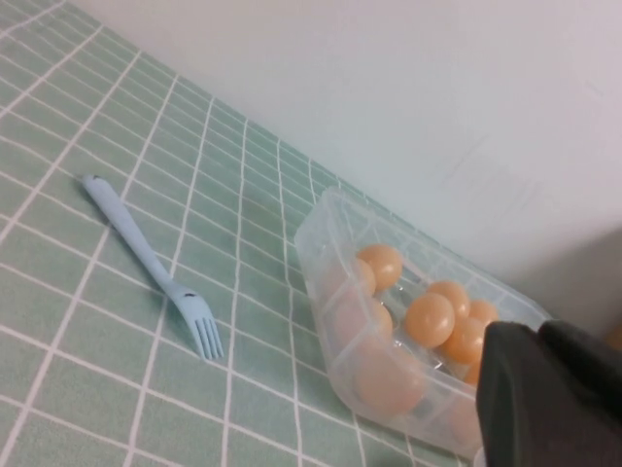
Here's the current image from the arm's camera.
Who's farther from the camera here, the spot at <307, 224> or the spot at <570, 367>?
Answer:
the spot at <307, 224>
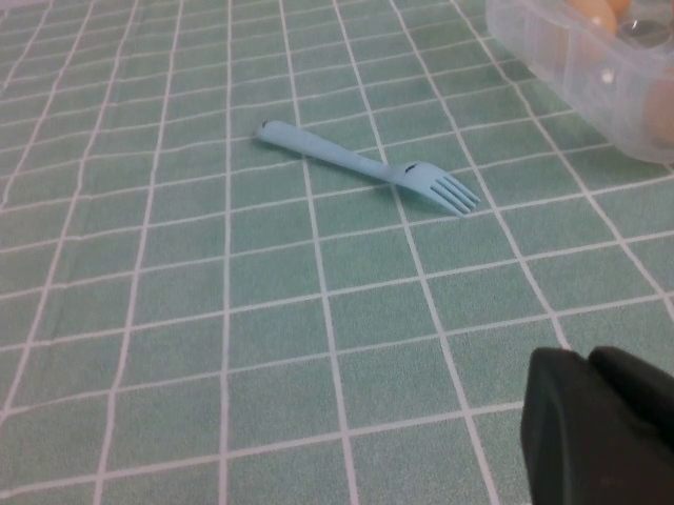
Who's farther from the camera here, the spot at <595, 195> or the spot at <381, 435>?
Answer:
the spot at <595, 195>
